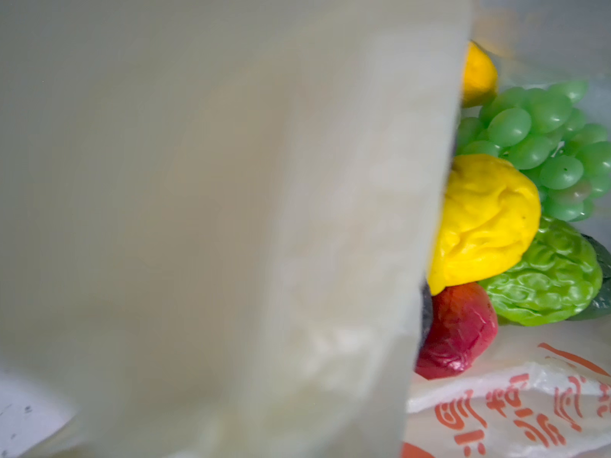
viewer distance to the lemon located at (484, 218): 11.6 cm
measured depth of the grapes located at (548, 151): 15.1 cm
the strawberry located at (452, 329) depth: 12.3 cm
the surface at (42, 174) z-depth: 9.0 cm
